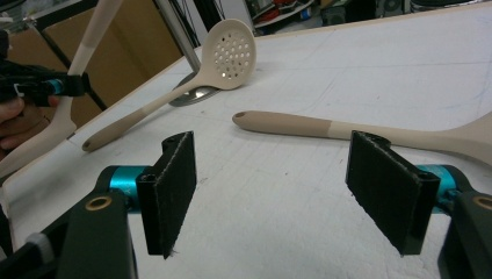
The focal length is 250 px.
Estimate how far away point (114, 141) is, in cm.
40.9
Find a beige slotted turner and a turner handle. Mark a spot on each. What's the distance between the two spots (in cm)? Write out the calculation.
Beige slotted turner: pixel (230, 47), depth: about 38.7 cm
Turner handle: pixel (111, 131), depth: about 40.0 cm
Difference in the image plane: about 23.0 cm
Depth difference = 40.0 - 38.7 = 1.3 cm
Straight-line distance = sqrt(difference in the image plane^2 + depth difference^2) = sqrt(23.0^2 + 1.3^2) = 23.0 cm
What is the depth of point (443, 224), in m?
0.134
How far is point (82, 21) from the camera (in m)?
1.649
